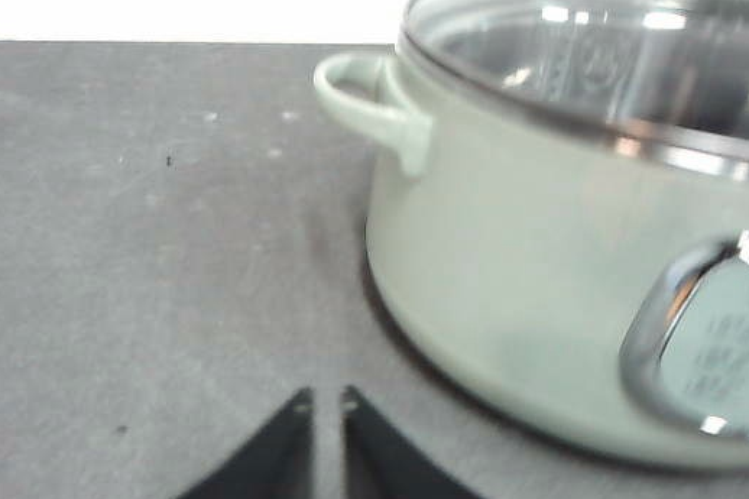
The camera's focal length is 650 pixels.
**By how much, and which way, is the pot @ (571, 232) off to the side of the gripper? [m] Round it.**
0.08 m right

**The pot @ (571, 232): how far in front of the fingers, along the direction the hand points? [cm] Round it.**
9 cm

